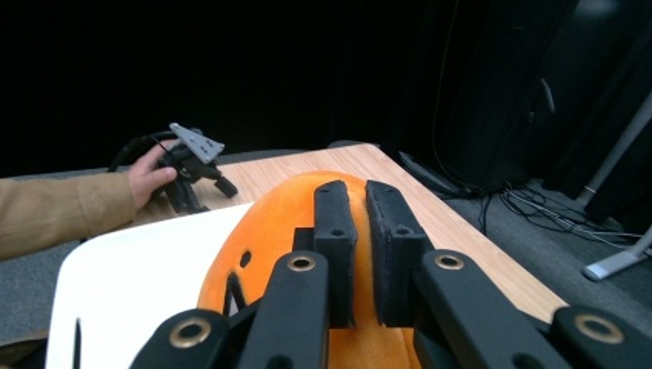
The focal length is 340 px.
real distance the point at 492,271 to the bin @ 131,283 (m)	0.518
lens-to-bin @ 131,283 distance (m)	0.340
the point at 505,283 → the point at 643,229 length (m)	1.839
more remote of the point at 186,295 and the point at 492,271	point at 492,271
